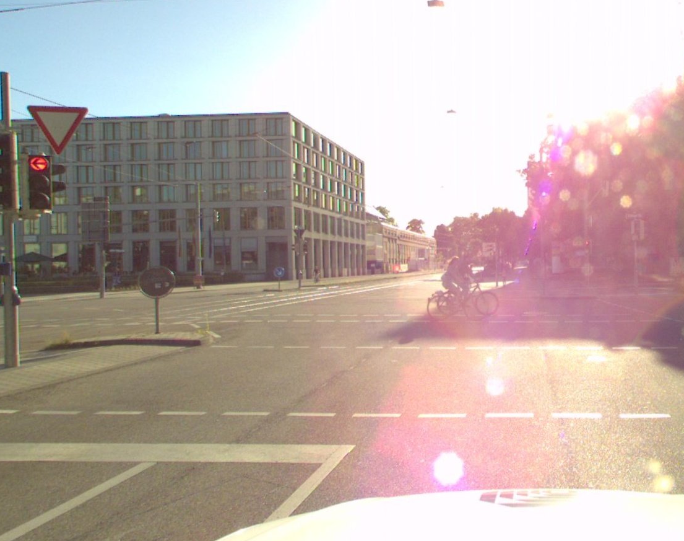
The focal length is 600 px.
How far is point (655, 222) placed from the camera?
39.7 meters

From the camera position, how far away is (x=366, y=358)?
1035 cm

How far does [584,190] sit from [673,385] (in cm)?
3734

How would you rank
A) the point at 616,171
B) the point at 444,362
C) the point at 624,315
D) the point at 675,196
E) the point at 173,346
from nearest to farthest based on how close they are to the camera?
the point at 444,362, the point at 173,346, the point at 624,315, the point at 675,196, the point at 616,171

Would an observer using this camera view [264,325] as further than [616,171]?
No

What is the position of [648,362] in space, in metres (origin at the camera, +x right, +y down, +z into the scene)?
(4.79, 1.47, 8.60)

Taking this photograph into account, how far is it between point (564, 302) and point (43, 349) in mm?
15453

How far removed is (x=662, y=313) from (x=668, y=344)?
654 centimetres

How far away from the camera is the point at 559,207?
44.6m

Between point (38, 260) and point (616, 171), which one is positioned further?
point (38, 260)

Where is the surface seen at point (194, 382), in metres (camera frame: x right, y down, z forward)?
(-1.79, 1.47, 8.95)

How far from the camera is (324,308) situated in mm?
22379

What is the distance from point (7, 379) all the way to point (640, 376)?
8.62m

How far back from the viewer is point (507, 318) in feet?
54.2

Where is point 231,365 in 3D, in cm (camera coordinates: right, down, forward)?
(-156, 146, 1034)

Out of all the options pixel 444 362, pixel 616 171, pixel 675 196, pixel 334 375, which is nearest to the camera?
pixel 334 375

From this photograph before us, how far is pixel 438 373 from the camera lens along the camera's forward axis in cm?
866

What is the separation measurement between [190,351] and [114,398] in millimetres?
3909

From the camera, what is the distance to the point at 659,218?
3900 cm

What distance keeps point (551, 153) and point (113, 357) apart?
1730 inches

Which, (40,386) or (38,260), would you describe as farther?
(38,260)

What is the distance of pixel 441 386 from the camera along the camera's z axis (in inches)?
305

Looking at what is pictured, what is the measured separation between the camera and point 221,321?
1864cm
